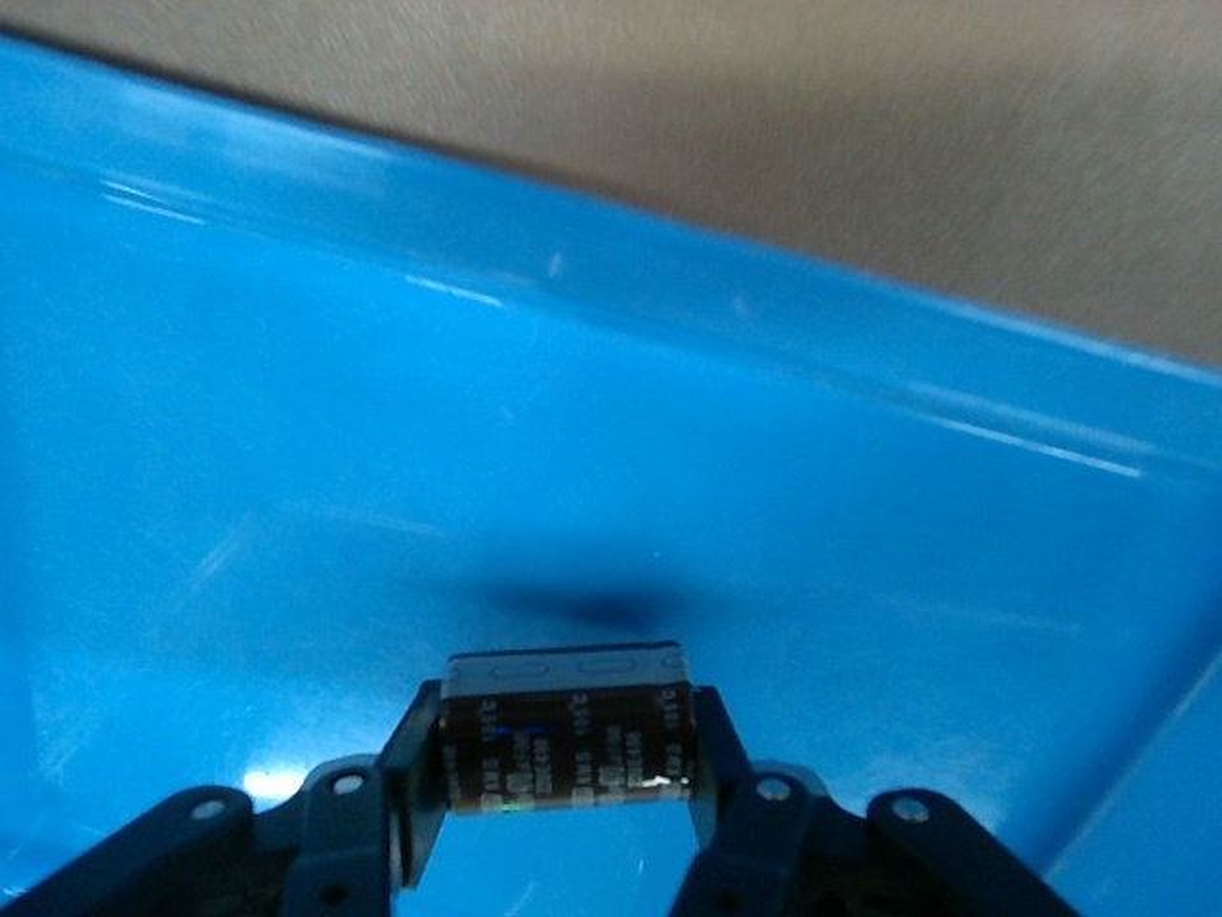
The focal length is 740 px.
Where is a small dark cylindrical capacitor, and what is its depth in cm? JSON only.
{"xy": [587, 725], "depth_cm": 13.7}
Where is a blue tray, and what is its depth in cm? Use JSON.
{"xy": [363, 409], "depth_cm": 14.7}
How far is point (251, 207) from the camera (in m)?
0.126
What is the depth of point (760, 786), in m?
0.115
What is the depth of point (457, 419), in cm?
14.7
